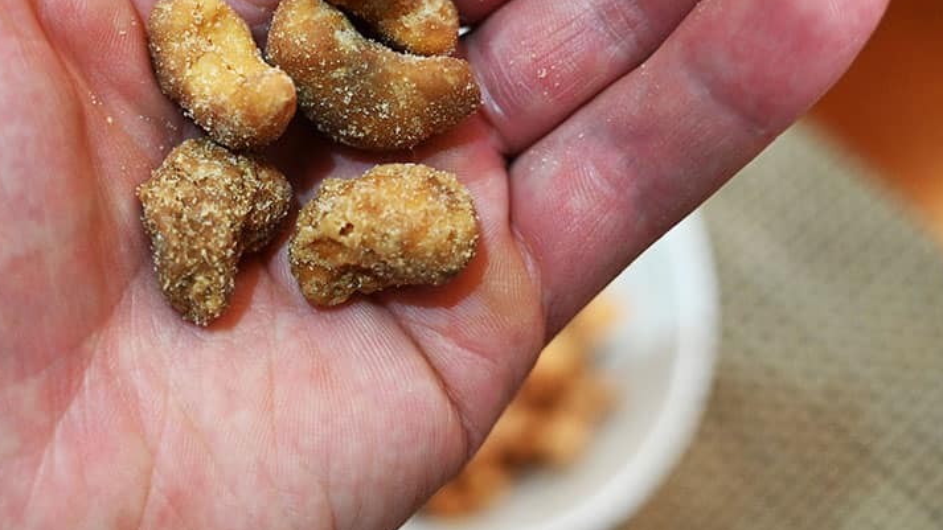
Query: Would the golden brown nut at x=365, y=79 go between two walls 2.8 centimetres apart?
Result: Yes.
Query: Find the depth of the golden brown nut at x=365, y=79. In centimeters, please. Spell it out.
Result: Twenty-two centimetres.
